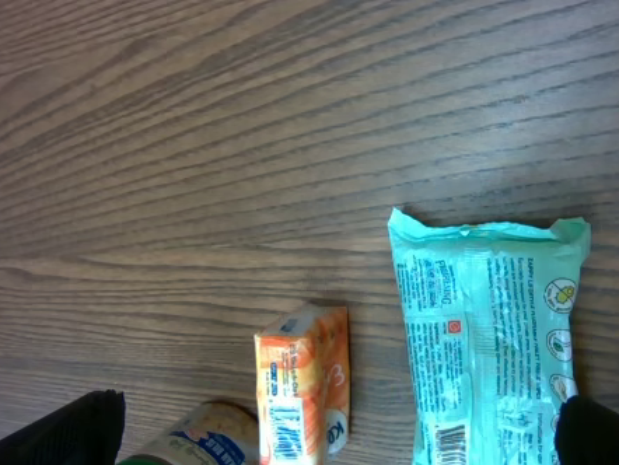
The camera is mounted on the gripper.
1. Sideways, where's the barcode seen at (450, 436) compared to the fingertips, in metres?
Roughly 0.046 m to the right.
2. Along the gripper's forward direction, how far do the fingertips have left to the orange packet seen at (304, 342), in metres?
About 0.082 m.
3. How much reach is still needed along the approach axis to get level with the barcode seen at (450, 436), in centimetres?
Still 7.4 cm.
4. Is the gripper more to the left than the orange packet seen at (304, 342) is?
nope
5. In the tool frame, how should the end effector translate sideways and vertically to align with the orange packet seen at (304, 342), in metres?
The gripper should go 0.016 m to the left and 0.041 m down.
